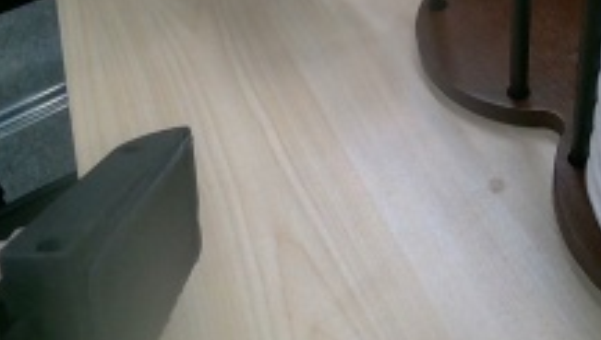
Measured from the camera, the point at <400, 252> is 8.2 in away.
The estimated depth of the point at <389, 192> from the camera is 8.9 in.
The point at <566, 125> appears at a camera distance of 8.1 in.
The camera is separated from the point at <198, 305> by 8.7 in.
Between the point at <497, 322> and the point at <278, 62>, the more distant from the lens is the point at <278, 62>.
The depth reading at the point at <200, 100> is 11.2 in.
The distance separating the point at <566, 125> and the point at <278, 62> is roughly 5.4 in.
